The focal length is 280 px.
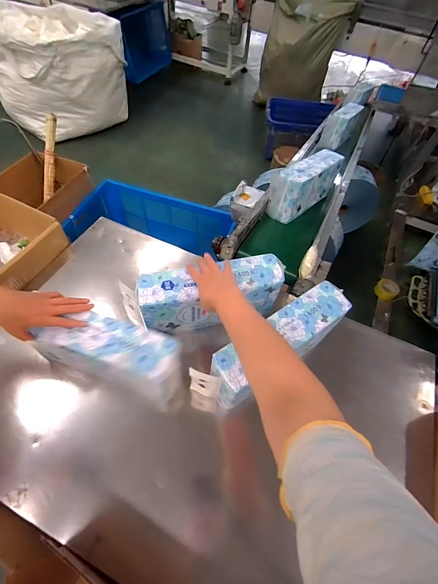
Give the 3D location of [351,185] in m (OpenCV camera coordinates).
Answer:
(0.899, -0.723, 1.886)

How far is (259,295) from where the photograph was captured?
696mm

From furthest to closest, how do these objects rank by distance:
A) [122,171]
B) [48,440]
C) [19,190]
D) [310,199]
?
1. [122,171]
2. [19,190]
3. [310,199]
4. [48,440]

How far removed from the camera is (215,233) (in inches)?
62.83

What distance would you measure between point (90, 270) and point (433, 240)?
2.278m

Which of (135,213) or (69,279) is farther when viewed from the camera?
(135,213)

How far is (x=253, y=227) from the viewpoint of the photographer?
36.29 inches

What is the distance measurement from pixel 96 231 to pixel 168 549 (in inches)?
33.88

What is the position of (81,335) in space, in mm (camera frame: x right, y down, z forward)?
(-275, 87, 556)

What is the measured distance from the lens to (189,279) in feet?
2.155

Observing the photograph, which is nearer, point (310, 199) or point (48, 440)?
point (48, 440)

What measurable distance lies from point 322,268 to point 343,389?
0.351 meters

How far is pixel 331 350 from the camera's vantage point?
0.749 meters

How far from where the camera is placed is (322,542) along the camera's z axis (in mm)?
208

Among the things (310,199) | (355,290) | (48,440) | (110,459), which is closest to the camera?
(48,440)

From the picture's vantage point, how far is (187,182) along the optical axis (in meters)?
2.633

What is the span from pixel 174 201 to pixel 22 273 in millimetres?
993

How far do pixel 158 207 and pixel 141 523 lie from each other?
4.851ft

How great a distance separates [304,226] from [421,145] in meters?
1.857

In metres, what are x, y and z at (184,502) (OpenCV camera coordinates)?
(-0.109, 0.663, 0.877)

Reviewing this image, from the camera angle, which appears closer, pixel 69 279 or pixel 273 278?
pixel 273 278

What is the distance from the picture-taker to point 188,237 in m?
1.710

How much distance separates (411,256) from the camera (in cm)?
200.0
